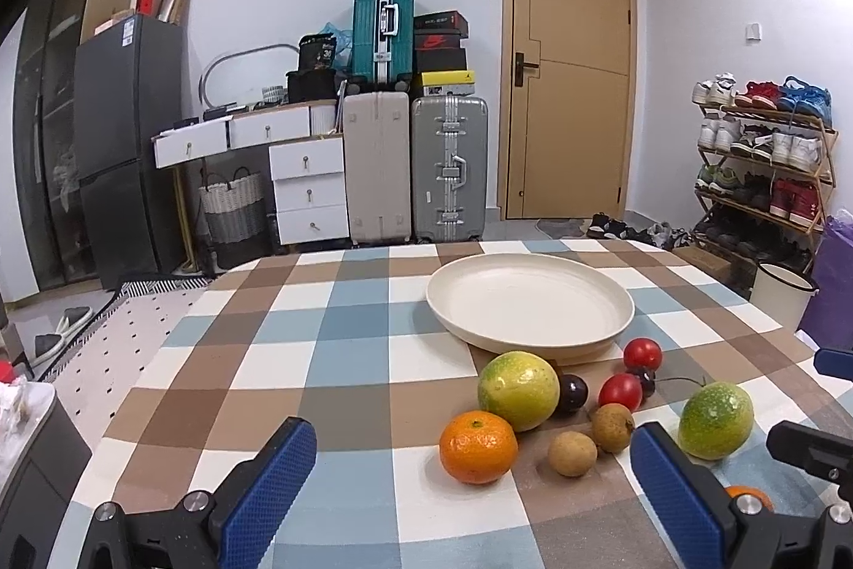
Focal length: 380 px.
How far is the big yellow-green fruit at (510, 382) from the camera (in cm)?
27.8
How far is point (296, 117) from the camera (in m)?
1.639
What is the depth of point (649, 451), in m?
0.096
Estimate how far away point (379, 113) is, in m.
1.770
